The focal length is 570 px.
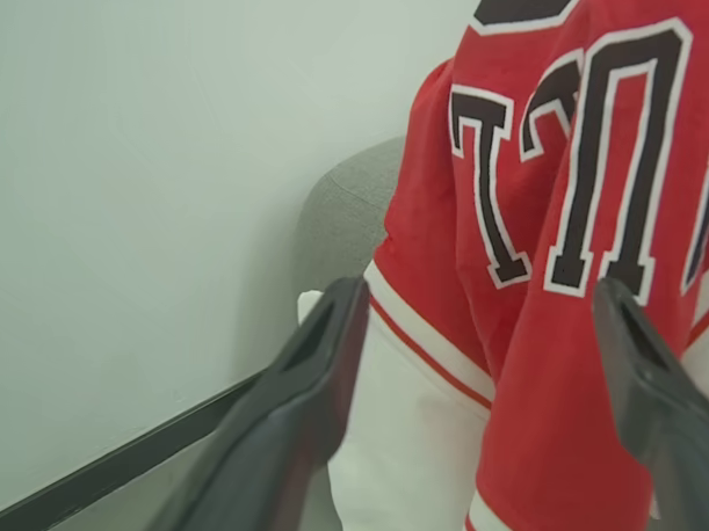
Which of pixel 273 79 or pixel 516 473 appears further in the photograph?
pixel 273 79

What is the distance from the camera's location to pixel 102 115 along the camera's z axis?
1.780ft

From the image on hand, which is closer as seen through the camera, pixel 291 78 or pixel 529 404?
pixel 529 404

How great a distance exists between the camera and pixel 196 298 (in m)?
0.683

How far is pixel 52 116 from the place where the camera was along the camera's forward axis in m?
0.521

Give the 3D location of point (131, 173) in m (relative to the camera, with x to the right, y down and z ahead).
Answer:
(-0.204, -0.087, 0.581)

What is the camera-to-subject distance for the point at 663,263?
124 millimetres

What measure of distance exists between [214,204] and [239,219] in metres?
0.037

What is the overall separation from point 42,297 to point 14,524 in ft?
0.823

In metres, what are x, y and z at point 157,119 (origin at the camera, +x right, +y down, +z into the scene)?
(-0.180, -0.136, 0.574)

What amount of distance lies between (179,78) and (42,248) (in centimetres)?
19.7

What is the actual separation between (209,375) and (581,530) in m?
0.645

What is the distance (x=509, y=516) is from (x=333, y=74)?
0.594 meters

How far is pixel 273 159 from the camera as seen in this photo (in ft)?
2.191

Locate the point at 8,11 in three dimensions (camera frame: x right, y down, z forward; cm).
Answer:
(-25.5, -19.1, 47.1)

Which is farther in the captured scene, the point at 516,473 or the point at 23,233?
the point at 23,233

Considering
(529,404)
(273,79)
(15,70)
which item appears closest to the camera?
(529,404)

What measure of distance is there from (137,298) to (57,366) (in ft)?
0.319

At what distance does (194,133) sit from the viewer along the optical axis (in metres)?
0.601

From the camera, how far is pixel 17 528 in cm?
63.5

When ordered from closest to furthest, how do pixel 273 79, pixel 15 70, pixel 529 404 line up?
pixel 529 404
pixel 15 70
pixel 273 79

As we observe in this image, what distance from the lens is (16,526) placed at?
63.5 cm

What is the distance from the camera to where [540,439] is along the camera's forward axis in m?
0.142
